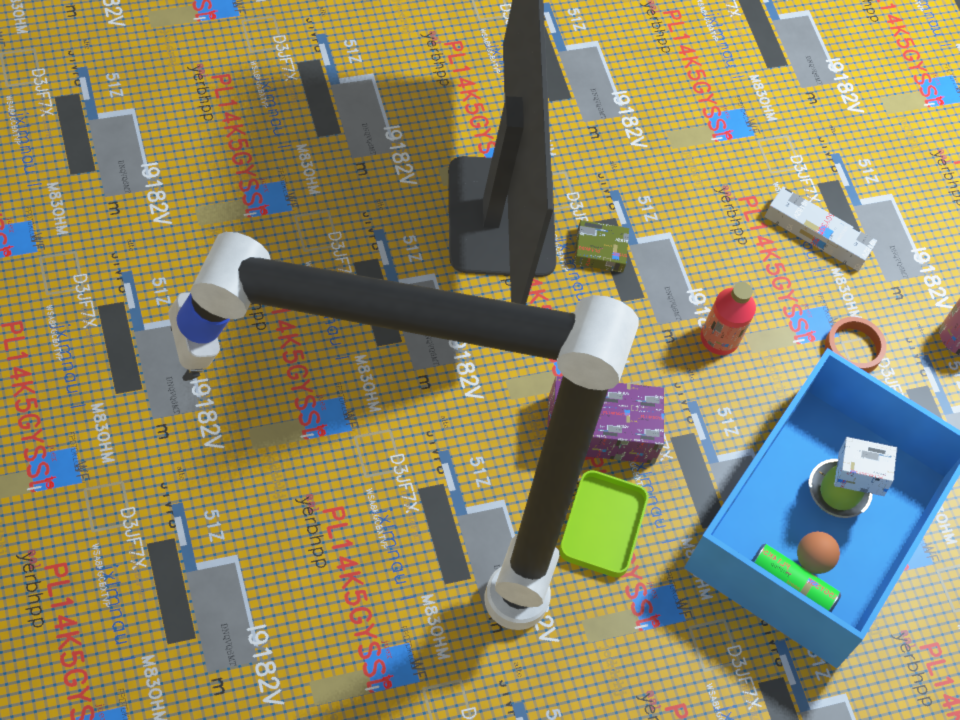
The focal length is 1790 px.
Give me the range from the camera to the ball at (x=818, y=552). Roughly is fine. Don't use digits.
eight feet
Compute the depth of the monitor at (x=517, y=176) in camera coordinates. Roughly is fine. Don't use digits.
nine feet
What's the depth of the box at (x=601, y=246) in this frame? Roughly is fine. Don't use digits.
nine feet
